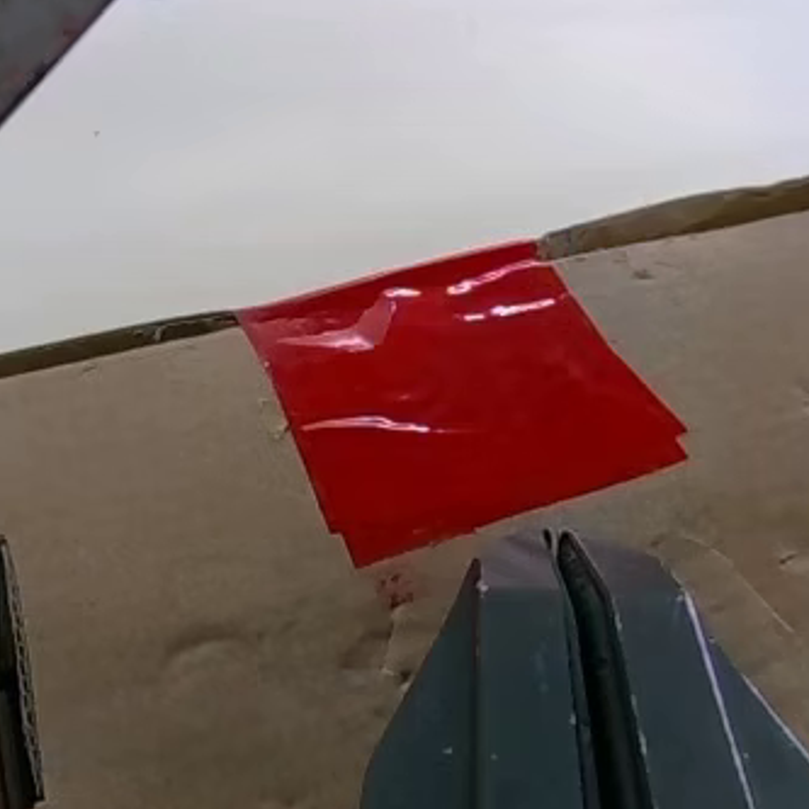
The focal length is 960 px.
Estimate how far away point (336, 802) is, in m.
0.091
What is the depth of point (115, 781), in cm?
9.3
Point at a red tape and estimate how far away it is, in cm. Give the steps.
Position in the image: (455, 397)
Edges: (298, 439), (603, 341)
Size in the image = sqrt((603 - 298)^2 + (439 - 341)^2) = 320 px
True size: about 4.6 cm
Depth = focal length * true size / size in the image = 960 * 4.6 / 320 = 13.8 cm
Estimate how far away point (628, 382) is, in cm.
13.3
